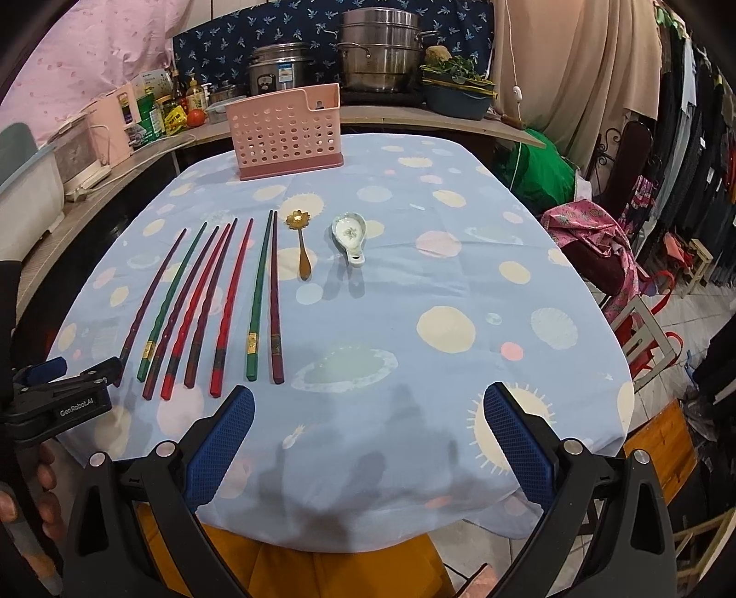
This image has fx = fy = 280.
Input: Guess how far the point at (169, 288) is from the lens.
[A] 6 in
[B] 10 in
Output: [B] 10 in
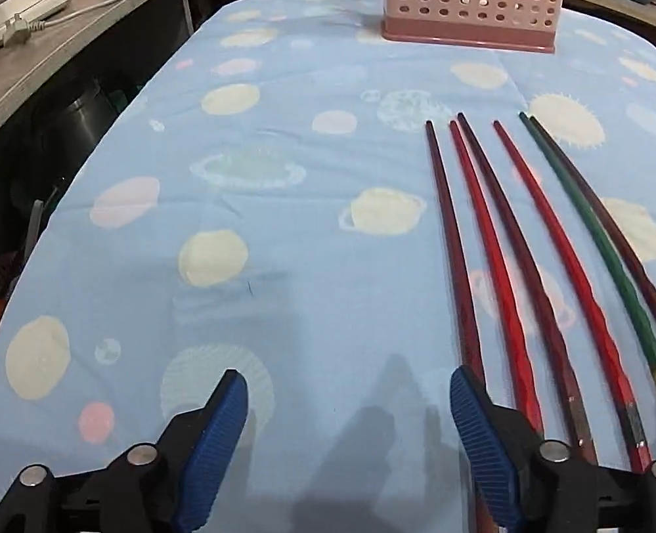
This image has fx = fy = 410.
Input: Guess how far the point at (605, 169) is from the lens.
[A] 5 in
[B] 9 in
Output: [B] 9 in
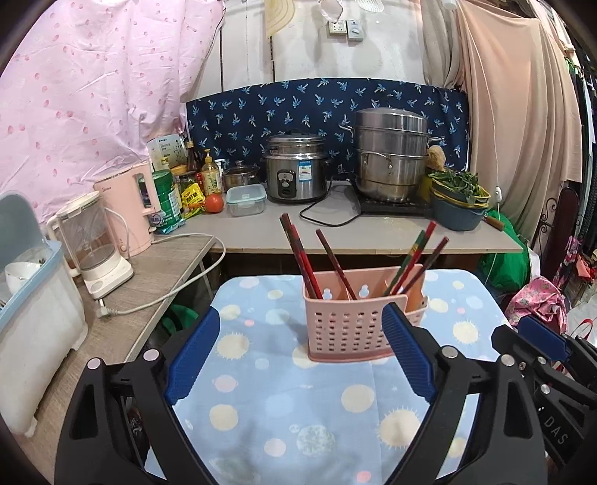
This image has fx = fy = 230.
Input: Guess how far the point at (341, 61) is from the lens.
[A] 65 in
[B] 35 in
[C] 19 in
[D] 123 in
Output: [B] 35 in
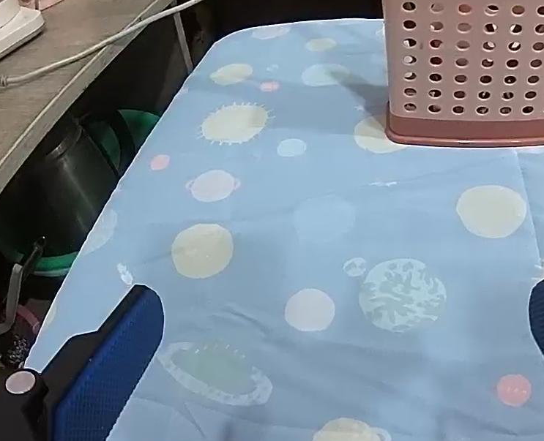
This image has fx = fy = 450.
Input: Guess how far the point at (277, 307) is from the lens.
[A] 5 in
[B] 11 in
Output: [B] 11 in
